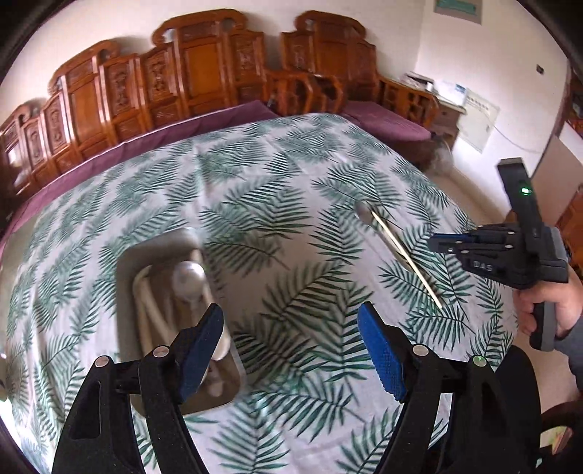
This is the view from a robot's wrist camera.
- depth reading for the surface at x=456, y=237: 0.22 m.
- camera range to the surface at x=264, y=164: 0.45 m.
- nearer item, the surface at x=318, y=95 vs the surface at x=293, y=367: The surface at x=293, y=367.
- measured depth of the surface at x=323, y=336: 0.24 m.
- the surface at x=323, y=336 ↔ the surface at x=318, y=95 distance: 0.78 m.
